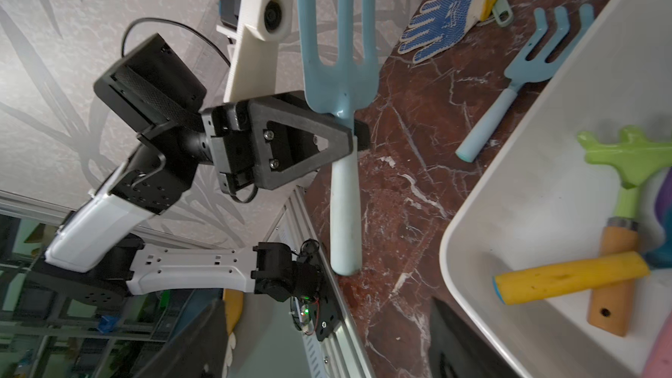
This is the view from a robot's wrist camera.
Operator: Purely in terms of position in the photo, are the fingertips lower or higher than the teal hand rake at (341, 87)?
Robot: The fingertips are lower in the photo.
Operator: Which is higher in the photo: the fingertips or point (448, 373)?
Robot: The fingertips are higher in the photo.
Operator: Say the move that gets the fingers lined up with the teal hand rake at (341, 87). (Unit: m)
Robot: I'd say 0.009 m to the right and 0.057 m up.
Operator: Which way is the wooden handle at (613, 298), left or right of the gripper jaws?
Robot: I'm going with right.
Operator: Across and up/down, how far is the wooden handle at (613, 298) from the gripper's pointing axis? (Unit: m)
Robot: The in-plane displacement from the gripper axis to the wooden handle at (613, 298) amounts to 0.231 m to the right and 0.092 m down.
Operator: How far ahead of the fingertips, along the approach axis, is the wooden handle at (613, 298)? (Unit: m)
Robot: About 0.078 m.
